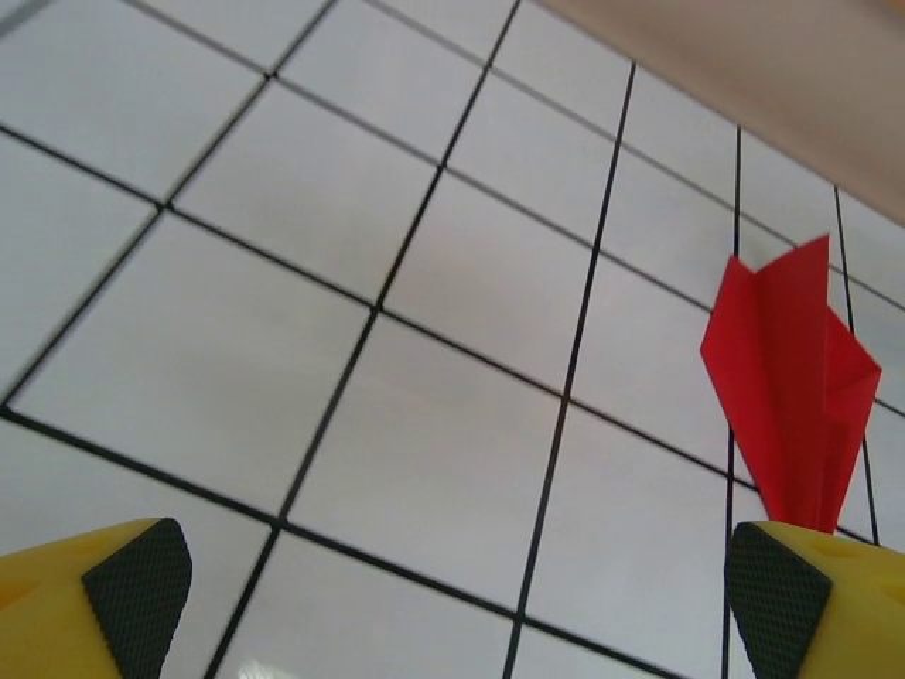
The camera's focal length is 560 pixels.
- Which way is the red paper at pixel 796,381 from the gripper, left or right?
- right
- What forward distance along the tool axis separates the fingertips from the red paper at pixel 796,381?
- 194 millimetres
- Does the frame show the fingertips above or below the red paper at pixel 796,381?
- below
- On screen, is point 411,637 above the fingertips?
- no
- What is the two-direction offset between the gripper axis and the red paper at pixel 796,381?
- right: 187 millimetres; down: 81 millimetres
